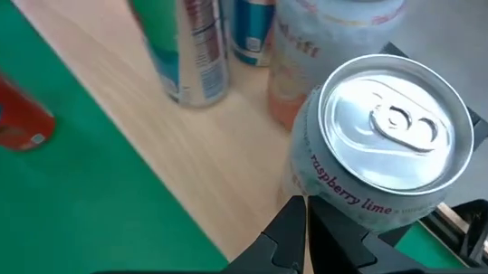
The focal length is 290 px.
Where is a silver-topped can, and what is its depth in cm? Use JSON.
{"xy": [382, 136], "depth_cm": 10.0}
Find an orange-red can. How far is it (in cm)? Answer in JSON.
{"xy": [24, 120], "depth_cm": 31.7}
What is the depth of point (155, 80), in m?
0.243
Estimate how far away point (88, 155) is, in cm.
35.8
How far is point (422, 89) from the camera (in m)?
0.110
